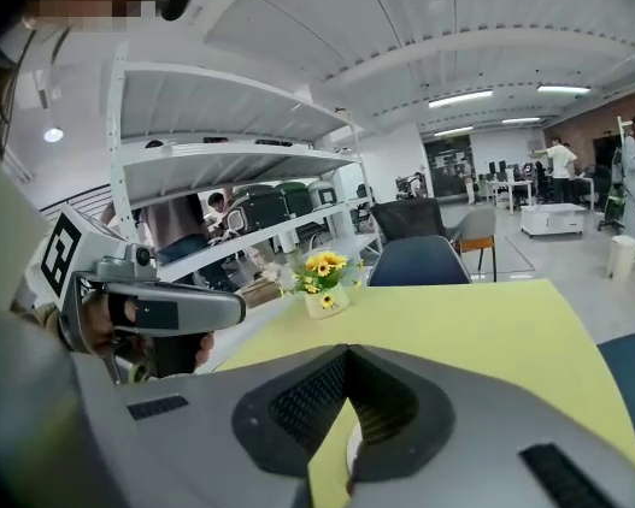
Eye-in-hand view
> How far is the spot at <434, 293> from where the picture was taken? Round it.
0.4 m.
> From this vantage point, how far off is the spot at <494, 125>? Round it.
2.9 m.
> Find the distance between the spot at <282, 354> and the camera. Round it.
0.4 m.
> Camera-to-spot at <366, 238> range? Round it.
1.9 m.
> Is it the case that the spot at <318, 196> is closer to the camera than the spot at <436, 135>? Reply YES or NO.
YES.
